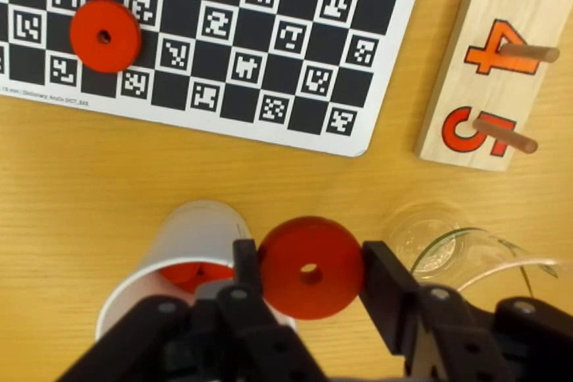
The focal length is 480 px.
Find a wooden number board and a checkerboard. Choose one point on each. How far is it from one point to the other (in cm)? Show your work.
Wooden number board: pixel (491, 94), depth ≈ 27.1 cm
Checkerboard: pixel (254, 91), depth ≈ 27.3 cm
Difference across the image ≈ 13.3 cm
Depth difference = 27.3 − 27.1 = 0.2 cm
Distance = √(difference across the image² + depth difference²) = √(13.3² + 0.2²) = 13.3 cm
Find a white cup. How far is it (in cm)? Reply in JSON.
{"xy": [207, 233], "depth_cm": 23.7}
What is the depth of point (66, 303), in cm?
33.3
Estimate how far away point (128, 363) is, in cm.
9.8
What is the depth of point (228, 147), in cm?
29.3
